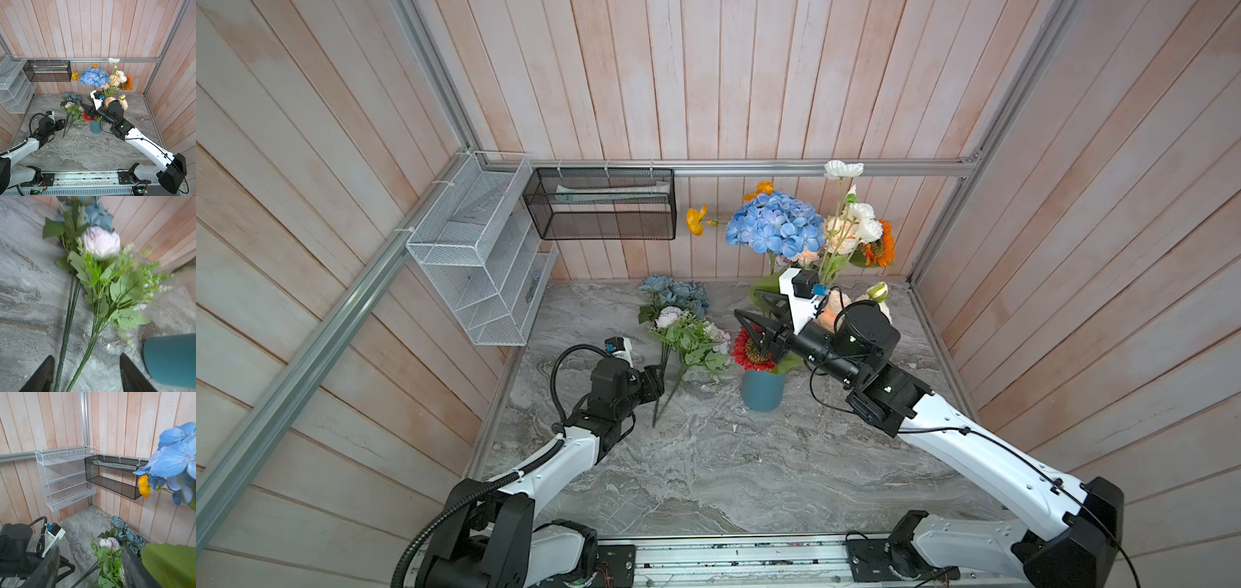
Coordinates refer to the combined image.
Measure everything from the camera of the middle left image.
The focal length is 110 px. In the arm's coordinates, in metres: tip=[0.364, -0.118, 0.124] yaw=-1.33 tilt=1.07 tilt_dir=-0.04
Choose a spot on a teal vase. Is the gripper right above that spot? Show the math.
Teal vase: at (195, 359)
Where the gripper would land: (54, 363)
Error right in the picture ≈ 0.217 m
Error up in the picture ≈ 0.006 m
Picture right, in the arm's axes = (cos(yaw), sin(yaw)) = (cos(-1.33), sin(-1.33)) = (0.238, -0.971)
Picture up, in the arm's axes = (-sin(yaw), cos(yaw)) = (0.971, 0.238)
Move = error right · picture right + error up · picture up = 0.217 · (0.238, -0.971) + 0.006 · (0.971, 0.238) = (0.057, -0.209) m
Goal = tip + move = (0.364, -0.118) + (0.057, -0.209) = (0.421, -0.327) m
Length of the move = √(0.057² + (-0.209)²) = 0.217 m
Lined up (within 0.02 m)? 0.217 ≥ 0.02, so no
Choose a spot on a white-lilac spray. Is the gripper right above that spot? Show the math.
White-lilac spray: at (101, 240)
Where the gripper would land: (54, 363)
Error right in the picture ≈ 0.010 m
Error up in the picture ≈ 0.128 m
Picture right, in the arm's axes = (cos(yaw), sin(yaw)) = (cos(-1.33), sin(-1.33)) = (0.238, -0.971)
Picture up, in the arm's axes = (-sin(yaw), cos(yaw)) = (0.971, 0.238)
Move = error right · picture right + error up · picture up = 0.010 · (0.238, -0.971) + 0.128 · (0.971, 0.238) = (0.127, 0.021) m
Goal = tip + move = (0.364, -0.118) + (0.127, 0.021) = (0.491, -0.097) m
Length of the move = √(0.127² + 0.021²) = 0.129 m
Lined up (within 0.02 m)? 0.129 ≥ 0.02, so no
